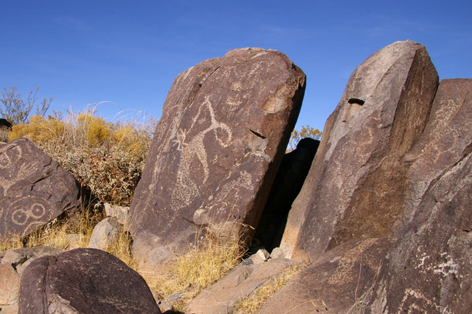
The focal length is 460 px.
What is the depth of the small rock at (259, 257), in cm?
466.8
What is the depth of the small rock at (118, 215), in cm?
605.1
